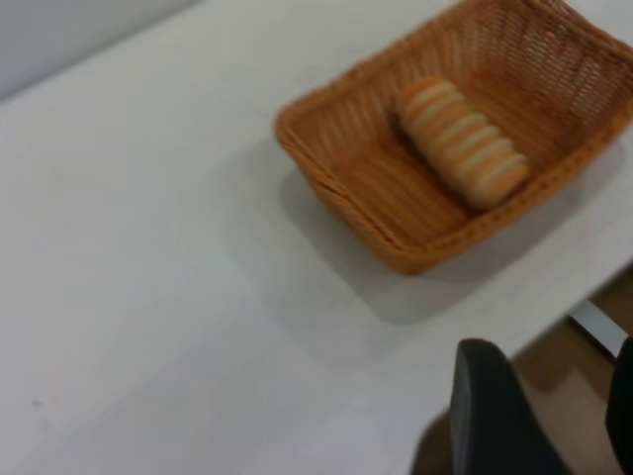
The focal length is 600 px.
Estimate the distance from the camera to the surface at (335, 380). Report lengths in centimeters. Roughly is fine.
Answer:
49 centimeters.
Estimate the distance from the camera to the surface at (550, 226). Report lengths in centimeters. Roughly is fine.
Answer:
55 centimeters.
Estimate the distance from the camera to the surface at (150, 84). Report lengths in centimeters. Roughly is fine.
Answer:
69 centimeters.
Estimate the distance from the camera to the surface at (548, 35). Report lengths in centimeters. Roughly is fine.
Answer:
59 centimeters.
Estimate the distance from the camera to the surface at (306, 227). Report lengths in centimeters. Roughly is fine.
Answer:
57 centimeters.
